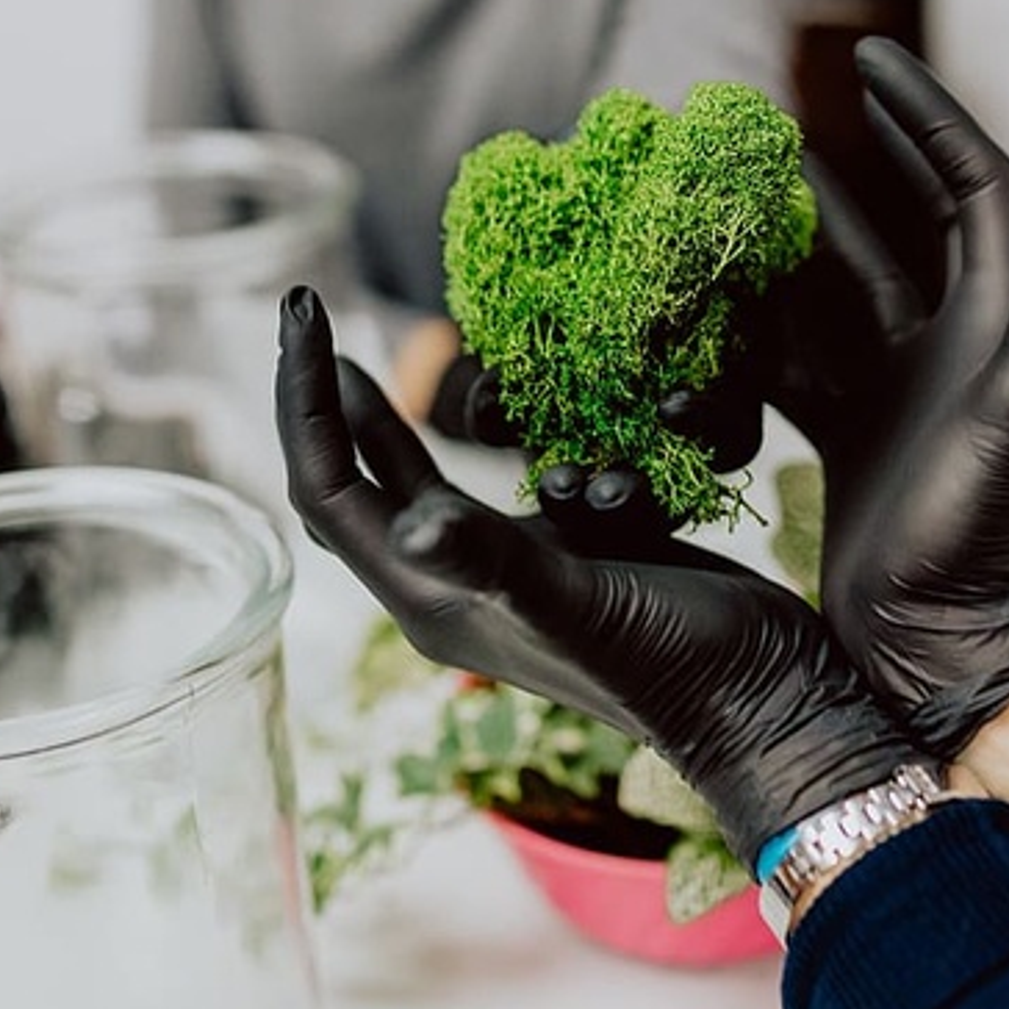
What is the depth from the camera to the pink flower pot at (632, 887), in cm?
70.8
